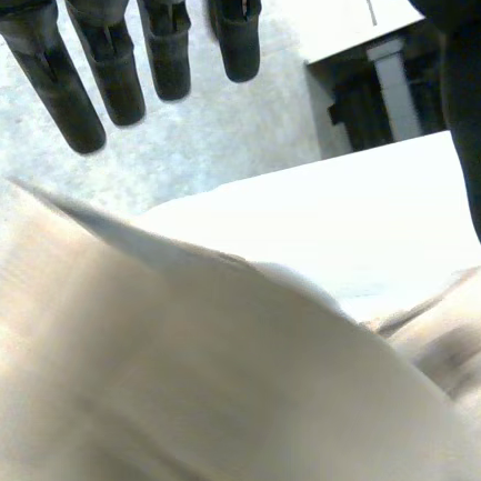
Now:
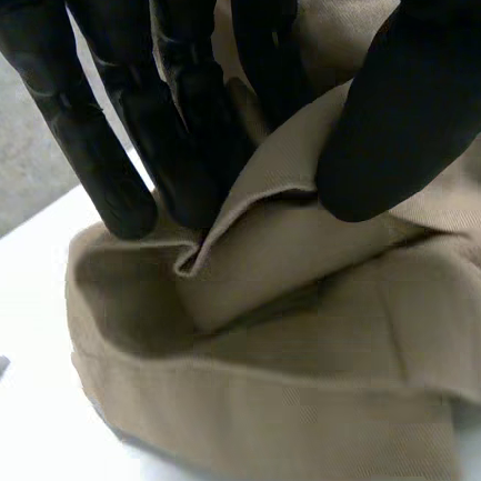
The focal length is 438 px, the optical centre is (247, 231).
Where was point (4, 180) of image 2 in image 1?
out of view
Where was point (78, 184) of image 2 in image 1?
out of view
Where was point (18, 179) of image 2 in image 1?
out of view
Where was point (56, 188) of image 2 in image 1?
out of view
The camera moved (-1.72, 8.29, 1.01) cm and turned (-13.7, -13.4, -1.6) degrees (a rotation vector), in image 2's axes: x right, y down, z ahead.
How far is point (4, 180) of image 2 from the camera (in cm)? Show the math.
Same point in image 1: out of view, so can't triangulate
Depth by eye ≈ 60.1 cm
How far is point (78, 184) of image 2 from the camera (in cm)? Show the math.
Same point in image 1: out of view, so can't triangulate
Depth by eye ≈ 66.6 cm
